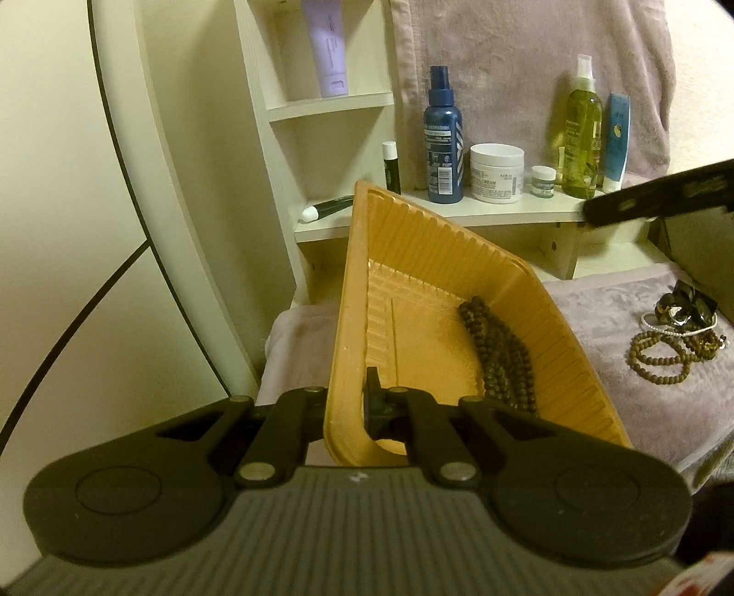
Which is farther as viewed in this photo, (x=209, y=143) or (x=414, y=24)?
(x=209, y=143)

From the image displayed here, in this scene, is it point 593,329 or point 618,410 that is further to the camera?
point 593,329

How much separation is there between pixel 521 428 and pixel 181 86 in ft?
1.54

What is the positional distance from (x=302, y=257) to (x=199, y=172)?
0.642ft

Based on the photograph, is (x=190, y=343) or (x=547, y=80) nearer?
(x=547, y=80)

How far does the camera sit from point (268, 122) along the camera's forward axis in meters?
0.28

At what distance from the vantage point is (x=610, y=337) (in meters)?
0.29

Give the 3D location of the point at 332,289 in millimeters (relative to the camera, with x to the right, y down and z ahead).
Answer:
(-33, -1, 411)

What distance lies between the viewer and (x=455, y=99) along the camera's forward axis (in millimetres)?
327

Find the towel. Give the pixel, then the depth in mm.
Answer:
(610, 298), 334 mm

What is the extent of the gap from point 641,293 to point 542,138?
238 millimetres

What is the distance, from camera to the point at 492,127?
1.127 feet

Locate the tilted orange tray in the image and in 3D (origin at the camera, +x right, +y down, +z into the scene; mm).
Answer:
[413, 239], at (50, -49, 317)

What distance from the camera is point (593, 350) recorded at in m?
0.28

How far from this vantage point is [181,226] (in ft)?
1.29

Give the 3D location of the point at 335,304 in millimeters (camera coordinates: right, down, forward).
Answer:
(-29, 15, 390)

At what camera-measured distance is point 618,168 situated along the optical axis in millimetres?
329

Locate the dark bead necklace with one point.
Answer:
[498,353]

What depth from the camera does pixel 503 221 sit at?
1.097ft

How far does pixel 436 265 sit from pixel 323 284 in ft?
0.48
